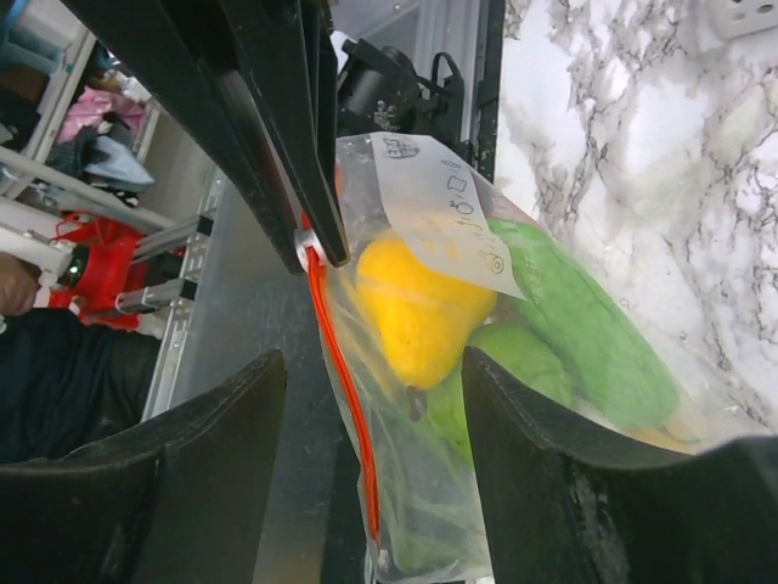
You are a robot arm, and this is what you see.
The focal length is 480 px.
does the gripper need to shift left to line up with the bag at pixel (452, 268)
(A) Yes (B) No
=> (B) No
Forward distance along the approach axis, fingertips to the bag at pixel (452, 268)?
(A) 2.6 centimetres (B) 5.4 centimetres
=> (B) 5.4 centimetres
